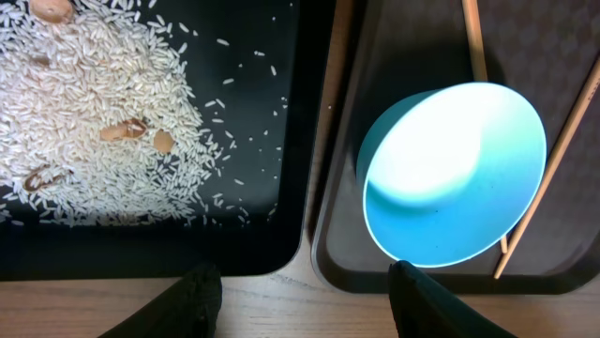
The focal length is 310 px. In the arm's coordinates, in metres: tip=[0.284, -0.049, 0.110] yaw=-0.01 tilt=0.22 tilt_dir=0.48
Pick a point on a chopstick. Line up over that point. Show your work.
Chopstick: pixel (582, 99)
Spot straight below the gripper: (266, 159)
Gap right in the picture ≈ 0.241 m
Gap up in the picture ≈ 0.037 m
Picture right, in the arm's axes = (cos(yaw), sin(yaw)) = (cos(-0.01), sin(-0.01)) = (1.000, -0.010)
Picture up, in the arm's axes = (-sin(yaw), cos(yaw)) = (0.010, 1.000)
Move = gap right * picture right + gap up * picture up = 0.241 * (1.000, -0.010) + 0.037 * (0.010, 1.000) = (0.241, 0.035) m
Goal = tip + move = (0.284, -0.049) + (0.241, 0.035) = (0.525, -0.014) m
Distance to move = sqrt(0.241^2 + 0.035^2) = 0.244 m
Lined up before moving (within 0.02 m)? 0.244 >= 0.02, so no
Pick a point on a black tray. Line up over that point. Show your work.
Black tray: pixel (540, 34)
Spot straight below the gripper: (266, 159)
Gap right in the picture ≈ 0.191 m
Gap up in the picture ≈ 0.083 m
Picture right, in the arm's axes = (cos(yaw), sin(yaw)) = (cos(-0.01), sin(-0.01)) = (1.000, -0.010)
Picture up, in the arm's axes = (-sin(yaw), cos(yaw)) = (0.010, 1.000)
Move = gap right * picture right + gap up * picture up = 0.191 * (1.000, -0.010) + 0.083 * (0.010, 1.000) = (0.192, 0.081) m
Goal = tip + move = (0.284, -0.049) + (0.192, 0.081) = (0.476, 0.032) m
Distance to move = sqrt(0.192^2 + 0.081^2) = 0.208 m
Lined up before moving (within 0.02 m)? 0.208 >= 0.02, so no
